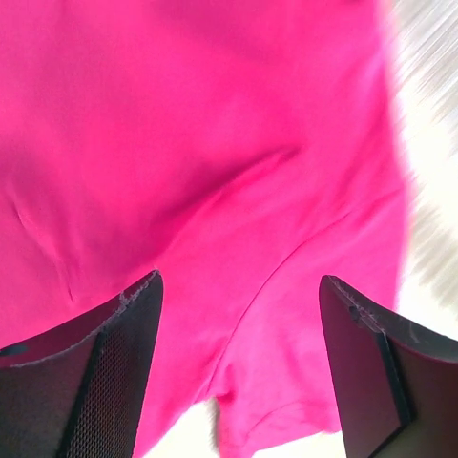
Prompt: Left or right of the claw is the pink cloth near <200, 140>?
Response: Left, as far as I can tell.

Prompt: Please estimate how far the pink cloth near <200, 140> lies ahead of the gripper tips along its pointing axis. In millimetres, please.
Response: Around 88 millimetres forward.

